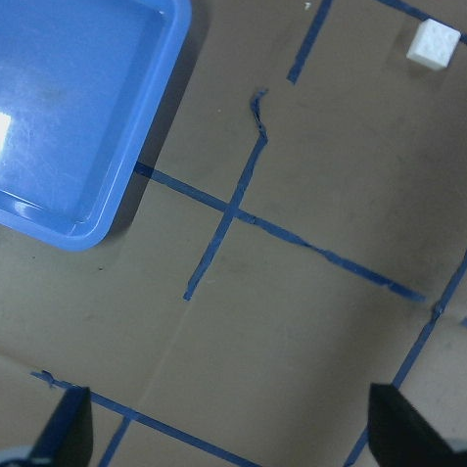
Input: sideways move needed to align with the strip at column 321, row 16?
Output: Right: 10.7 cm
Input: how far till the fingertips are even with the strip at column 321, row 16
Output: 28.5 cm
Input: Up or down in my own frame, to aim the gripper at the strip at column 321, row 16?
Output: Up
